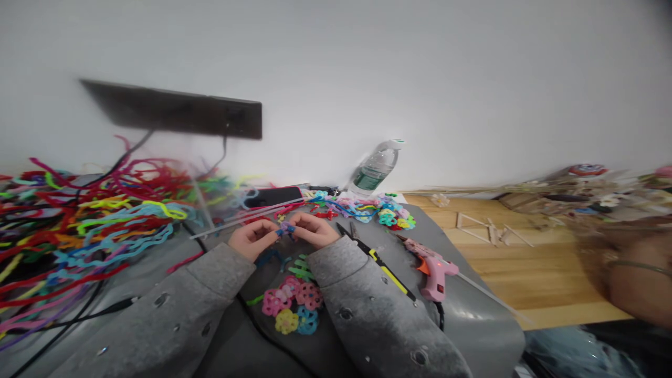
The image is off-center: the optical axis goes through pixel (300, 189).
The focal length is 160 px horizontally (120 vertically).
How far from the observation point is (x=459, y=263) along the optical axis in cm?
34.7

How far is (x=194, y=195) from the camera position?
1.102 ft

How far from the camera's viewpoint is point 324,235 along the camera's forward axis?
259mm

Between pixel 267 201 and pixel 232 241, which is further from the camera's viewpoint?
pixel 267 201

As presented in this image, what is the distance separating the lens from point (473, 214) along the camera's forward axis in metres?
0.513

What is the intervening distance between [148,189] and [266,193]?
1.080ft

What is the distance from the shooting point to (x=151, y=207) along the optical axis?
0.272 m

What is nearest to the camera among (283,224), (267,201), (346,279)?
(346,279)

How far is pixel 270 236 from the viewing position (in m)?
0.249

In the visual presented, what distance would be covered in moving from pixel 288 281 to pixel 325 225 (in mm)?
126

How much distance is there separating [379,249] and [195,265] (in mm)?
330

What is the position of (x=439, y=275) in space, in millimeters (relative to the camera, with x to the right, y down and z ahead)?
(249, 204, 294)

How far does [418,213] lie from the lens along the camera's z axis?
46.0 centimetres

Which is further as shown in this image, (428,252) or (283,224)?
(428,252)

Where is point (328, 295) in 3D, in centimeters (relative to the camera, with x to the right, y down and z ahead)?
(3.8, 19.1, 22.4)

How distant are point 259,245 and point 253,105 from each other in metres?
0.294

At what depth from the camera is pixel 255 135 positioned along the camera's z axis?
0.320 m

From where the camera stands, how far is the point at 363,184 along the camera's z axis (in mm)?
414

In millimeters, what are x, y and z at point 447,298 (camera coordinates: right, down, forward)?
(273, 269, 304)

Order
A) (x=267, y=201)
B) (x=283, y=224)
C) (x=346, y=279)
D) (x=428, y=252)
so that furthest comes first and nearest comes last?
(x=267, y=201) > (x=428, y=252) > (x=283, y=224) > (x=346, y=279)

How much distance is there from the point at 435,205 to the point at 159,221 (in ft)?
2.315

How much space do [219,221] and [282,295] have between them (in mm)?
208

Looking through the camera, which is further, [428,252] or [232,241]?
[428,252]
